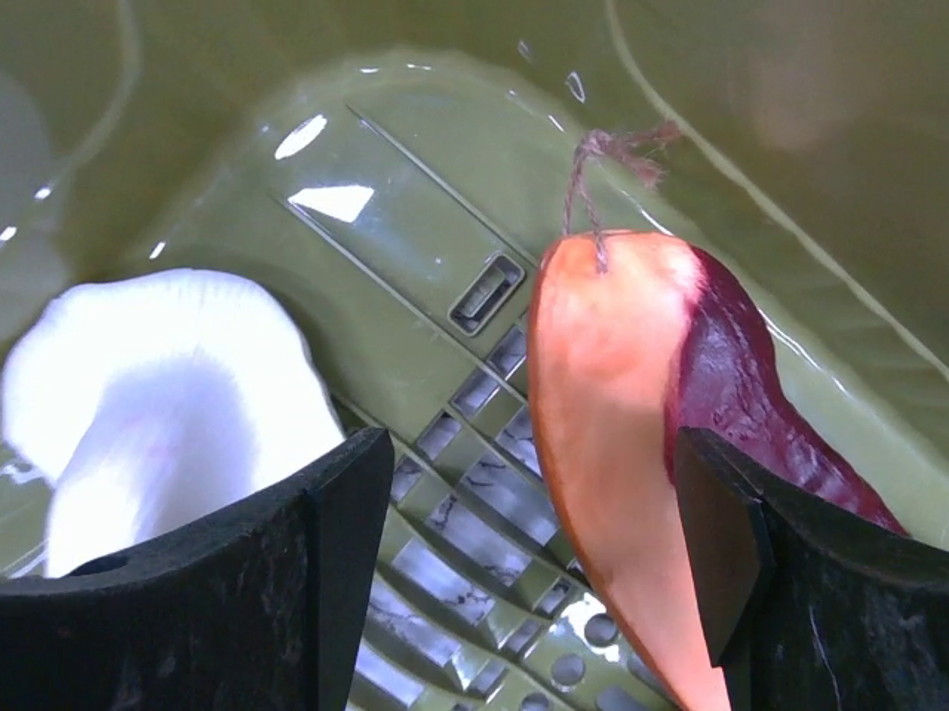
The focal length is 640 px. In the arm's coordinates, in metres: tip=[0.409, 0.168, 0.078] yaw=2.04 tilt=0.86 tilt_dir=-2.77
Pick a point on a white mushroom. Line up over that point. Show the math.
White mushroom: at (153, 385)
Going straight down, the gripper lands at: (534, 438)
Offset right in the picture ≈ -0.090 m
Offset up in the picture ≈ 0.013 m
Picture right, in the arm's axes = (cos(yaw), sin(yaw)) = (cos(2.04), sin(2.04)) = (-0.452, 0.892)
Picture up, in the arm's axes = (-sin(yaw), cos(yaw)) = (-0.892, -0.452)
Move = offset right * picture right + offset up * picture up = -0.090 * (-0.452, 0.892) + 0.013 * (-0.892, -0.452) = (0.029, -0.086) m
Target = tip + move = (0.409, 0.168) + (0.029, -0.086) = (0.438, 0.082) m
Distance to move = sqrt(0.029^2 + (-0.086)^2) = 0.091 m
Lined up before moving (within 0.02 m)? 0.091 >= 0.02, so no
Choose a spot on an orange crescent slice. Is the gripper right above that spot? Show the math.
Orange crescent slice: at (605, 415)
Going straight down, the gripper lands at: (534, 438)
Offset right in the picture ≈ 0.017 m
Offset up in the picture ≈ 0.006 m
Picture right, in the arm's axes = (cos(yaw), sin(yaw)) = (cos(2.04), sin(2.04)) = (-0.452, 0.892)
Picture up, in the arm's axes = (-sin(yaw), cos(yaw)) = (-0.892, -0.452)
Move = offset right * picture right + offset up * picture up = 0.017 * (-0.452, 0.892) + 0.006 * (-0.892, -0.452) = (-0.013, 0.012) m
Target = tip + move = (0.409, 0.168) + (-0.013, 0.012) = (0.396, 0.180) m
Distance to move = sqrt((-0.013)^2 + 0.012^2) = 0.018 m
Lined up (within 0.02 m)? 0.018 < 0.02, so yes
